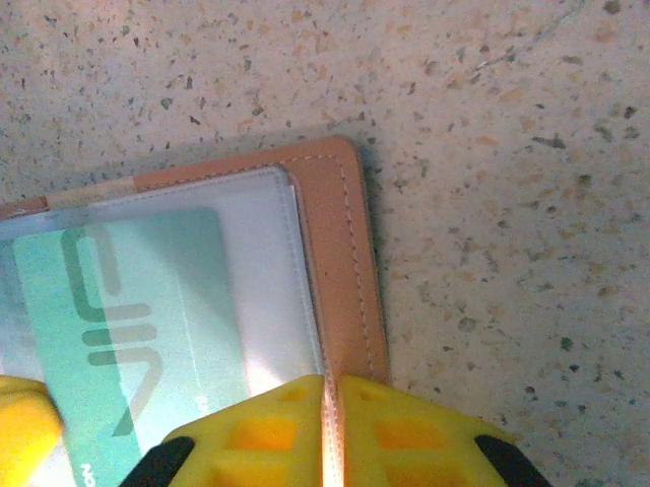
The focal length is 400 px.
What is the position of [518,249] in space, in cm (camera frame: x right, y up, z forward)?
(3.7, 0.0, 7.6)

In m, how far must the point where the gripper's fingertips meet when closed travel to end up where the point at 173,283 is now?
0.047

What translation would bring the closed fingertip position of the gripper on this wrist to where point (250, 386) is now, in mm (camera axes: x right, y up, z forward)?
(-20, 1, 4)

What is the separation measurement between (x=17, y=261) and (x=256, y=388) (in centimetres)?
7.1

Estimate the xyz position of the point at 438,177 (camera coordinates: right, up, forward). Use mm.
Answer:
(23, 14, 81)

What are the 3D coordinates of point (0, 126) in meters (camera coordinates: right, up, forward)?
(-0.125, 0.047, 0.151)

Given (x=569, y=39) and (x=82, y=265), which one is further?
(x=82, y=265)

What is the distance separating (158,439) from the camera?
10.6cm

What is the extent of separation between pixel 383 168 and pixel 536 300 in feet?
0.133

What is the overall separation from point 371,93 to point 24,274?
99 mm

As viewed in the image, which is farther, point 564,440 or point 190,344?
point 190,344

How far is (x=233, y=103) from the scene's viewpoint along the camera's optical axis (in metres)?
0.102

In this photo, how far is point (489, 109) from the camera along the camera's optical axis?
7.6 cm

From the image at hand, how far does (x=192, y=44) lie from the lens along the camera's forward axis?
0.346 ft

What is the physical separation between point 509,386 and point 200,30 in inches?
4.44

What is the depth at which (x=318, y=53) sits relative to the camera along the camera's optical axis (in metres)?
0.090

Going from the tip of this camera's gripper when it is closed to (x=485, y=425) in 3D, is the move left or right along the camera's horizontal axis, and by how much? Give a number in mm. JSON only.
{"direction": "right", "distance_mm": 25}

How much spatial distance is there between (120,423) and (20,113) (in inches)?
4.66

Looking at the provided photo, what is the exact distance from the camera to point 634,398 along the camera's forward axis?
0.071m

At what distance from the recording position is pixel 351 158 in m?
0.085

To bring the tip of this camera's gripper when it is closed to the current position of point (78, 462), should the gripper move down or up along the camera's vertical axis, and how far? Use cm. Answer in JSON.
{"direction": "down", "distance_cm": 2.5}

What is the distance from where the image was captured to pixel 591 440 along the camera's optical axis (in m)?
0.074

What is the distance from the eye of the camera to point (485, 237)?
79 millimetres

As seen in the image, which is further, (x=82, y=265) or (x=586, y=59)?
(x=82, y=265)

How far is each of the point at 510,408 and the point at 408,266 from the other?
35 millimetres
